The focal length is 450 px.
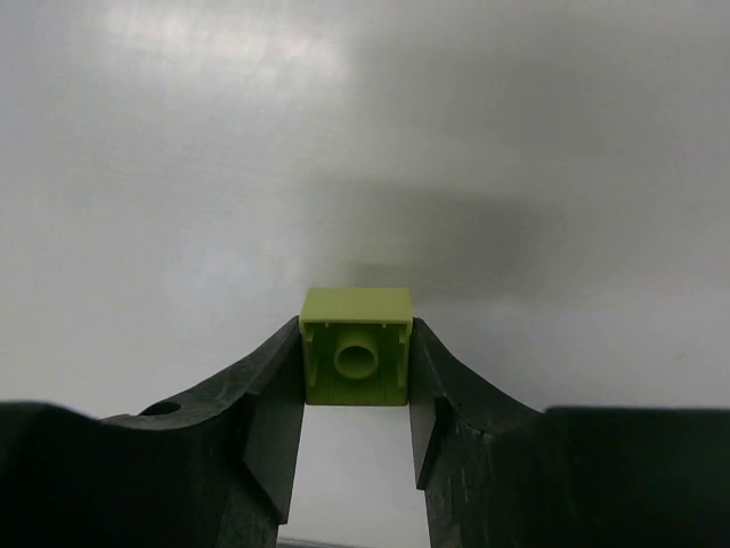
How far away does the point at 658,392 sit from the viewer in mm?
184

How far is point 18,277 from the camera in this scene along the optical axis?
17.4 centimetres

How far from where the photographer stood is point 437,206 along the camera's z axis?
0.515 ft

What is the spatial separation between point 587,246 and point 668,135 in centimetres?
4.3

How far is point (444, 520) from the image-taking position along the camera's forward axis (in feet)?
0.23

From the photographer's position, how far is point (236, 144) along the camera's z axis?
0.15 metres

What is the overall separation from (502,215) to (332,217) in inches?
2.36

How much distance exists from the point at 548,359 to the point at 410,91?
116mm

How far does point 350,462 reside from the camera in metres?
0.20

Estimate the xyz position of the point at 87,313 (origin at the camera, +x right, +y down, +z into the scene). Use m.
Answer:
(-0.116, 0.017, 0.179)

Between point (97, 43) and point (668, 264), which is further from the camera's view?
point (668, 264)

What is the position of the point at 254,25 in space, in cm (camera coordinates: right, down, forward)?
(-3.7, -7.6, 13.7)

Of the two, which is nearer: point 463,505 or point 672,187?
point 463,505

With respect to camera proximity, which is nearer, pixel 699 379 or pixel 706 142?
pixel 706 142

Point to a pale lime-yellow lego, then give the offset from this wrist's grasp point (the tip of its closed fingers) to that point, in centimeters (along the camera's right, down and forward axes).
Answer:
(356, 345), offset (0.1, 0.2, -2.1)

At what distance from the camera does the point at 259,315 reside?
17.7cm

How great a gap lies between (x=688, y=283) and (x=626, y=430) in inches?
6.49

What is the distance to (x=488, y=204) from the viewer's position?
15.6cm
